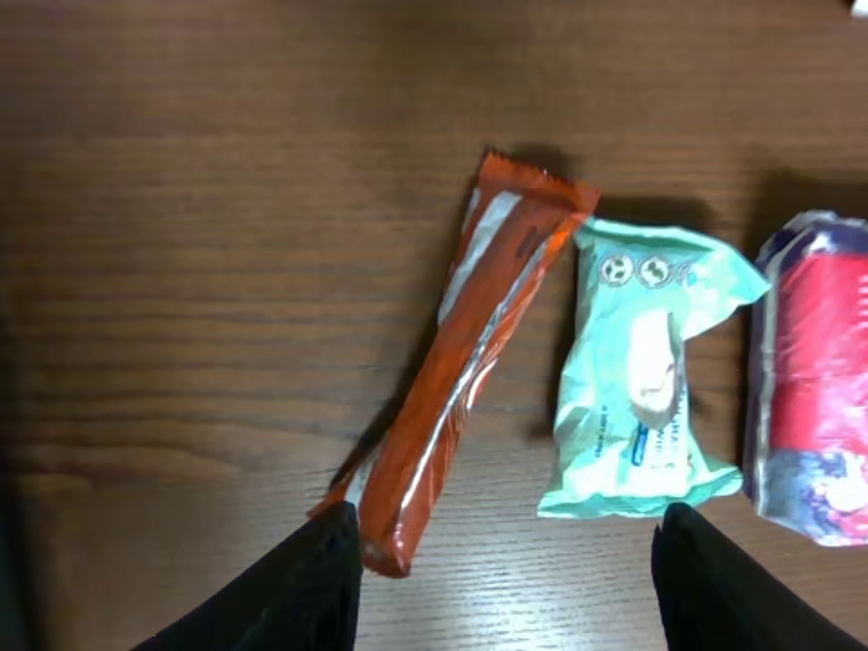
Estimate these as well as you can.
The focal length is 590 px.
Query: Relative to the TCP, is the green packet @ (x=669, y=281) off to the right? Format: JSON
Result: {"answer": true}
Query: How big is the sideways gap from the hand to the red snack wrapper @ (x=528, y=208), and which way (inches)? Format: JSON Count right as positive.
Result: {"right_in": 0.4}
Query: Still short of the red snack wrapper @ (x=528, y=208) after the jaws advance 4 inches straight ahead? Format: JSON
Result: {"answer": true}
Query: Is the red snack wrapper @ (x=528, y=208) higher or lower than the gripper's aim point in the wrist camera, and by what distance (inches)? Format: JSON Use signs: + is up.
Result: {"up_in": 0.5}
